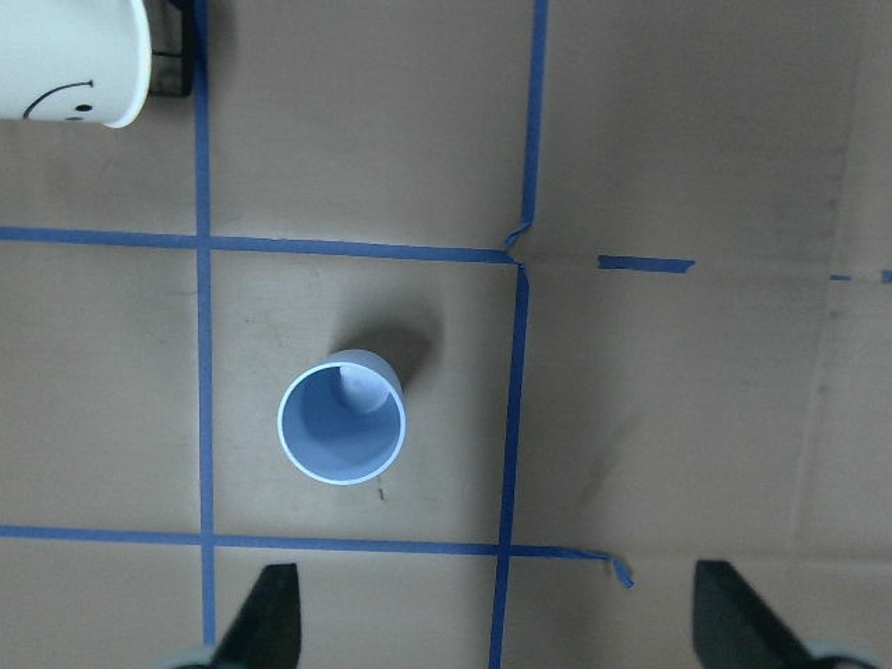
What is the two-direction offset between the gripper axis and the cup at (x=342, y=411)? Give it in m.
0.096 m left; 0.037 m down

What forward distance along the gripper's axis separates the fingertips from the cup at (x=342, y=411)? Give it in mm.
339 mm

